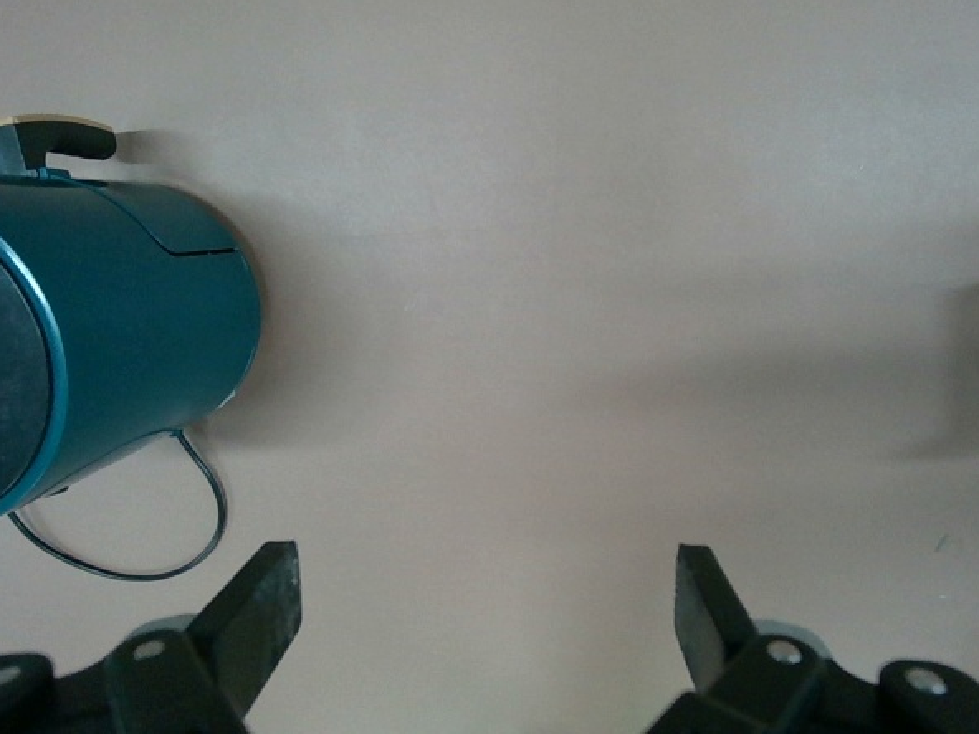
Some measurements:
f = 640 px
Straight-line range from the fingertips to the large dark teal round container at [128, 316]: 0.361 m.
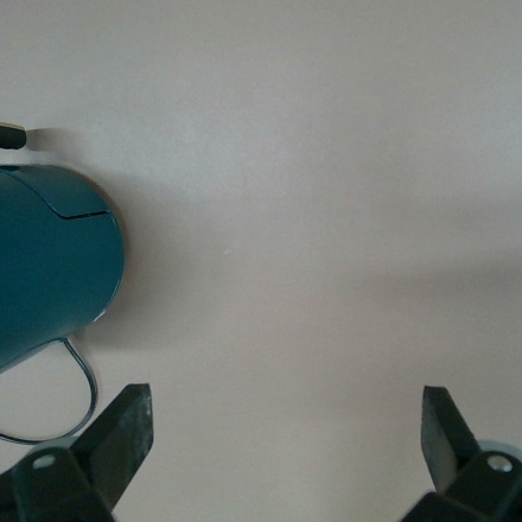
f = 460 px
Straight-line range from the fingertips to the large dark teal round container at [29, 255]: 0.370 m.
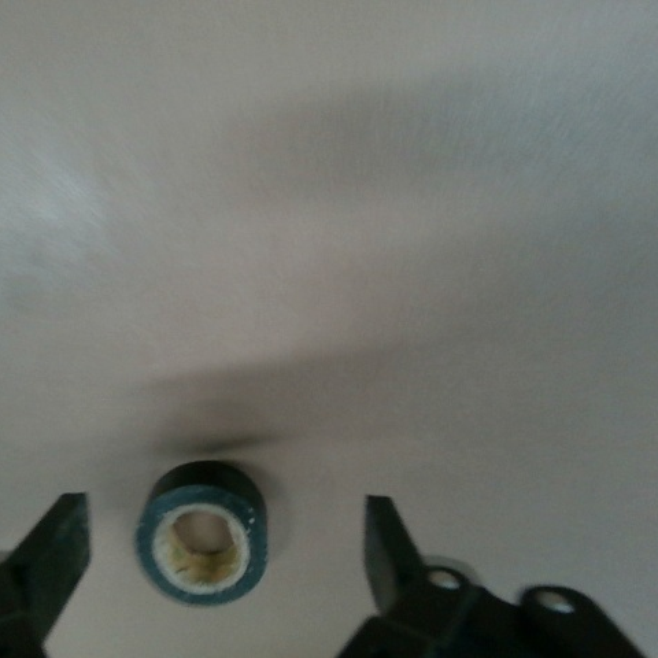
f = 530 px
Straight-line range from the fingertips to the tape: 0.049 m.
